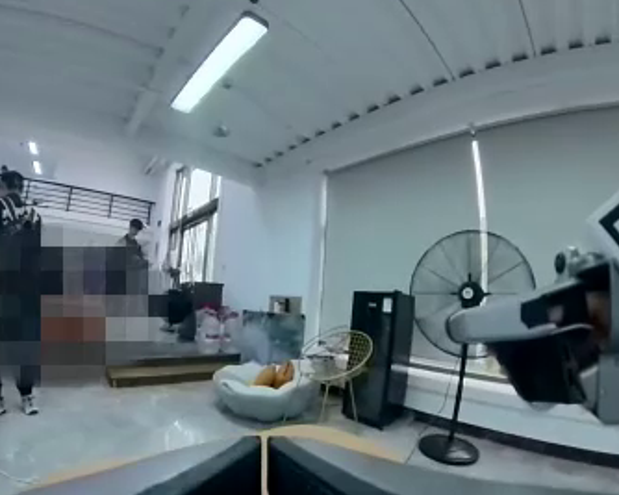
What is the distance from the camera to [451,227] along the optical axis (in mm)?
2452

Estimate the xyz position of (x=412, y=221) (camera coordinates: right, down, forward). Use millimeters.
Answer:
(994, -264, 2720)

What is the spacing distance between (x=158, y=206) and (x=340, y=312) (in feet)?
19.254

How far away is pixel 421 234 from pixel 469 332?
2.602m

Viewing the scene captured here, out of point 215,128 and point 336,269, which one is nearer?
point 215,128

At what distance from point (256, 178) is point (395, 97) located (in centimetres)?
224.6

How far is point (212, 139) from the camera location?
3367 millimetres

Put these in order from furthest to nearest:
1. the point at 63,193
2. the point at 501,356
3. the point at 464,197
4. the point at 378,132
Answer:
1. the point at 63,193
2. the point at 378,132
3. the point at 464,197
4. the point at 501,356

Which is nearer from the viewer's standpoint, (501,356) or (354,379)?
(501,356)

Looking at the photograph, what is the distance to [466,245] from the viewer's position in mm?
1749

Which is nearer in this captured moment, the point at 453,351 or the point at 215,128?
the point at 453,351

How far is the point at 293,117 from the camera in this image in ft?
9.830

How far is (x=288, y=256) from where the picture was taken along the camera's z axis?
347.4 cm

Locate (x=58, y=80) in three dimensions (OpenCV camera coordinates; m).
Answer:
(-2.303, -1.766, 1.919)

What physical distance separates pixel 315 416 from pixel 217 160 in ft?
10.905

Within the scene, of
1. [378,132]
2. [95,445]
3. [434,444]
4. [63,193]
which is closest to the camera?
[95,445]

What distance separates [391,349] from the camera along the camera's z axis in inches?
77.29

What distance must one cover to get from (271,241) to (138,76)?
2.460 metres

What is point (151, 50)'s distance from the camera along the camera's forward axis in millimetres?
1916

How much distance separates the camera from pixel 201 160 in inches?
137.07

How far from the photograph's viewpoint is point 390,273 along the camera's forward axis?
277.4cm

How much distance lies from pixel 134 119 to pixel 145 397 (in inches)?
107.93

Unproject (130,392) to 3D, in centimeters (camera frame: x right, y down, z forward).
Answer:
(-154.1, 123.3, 189.2)
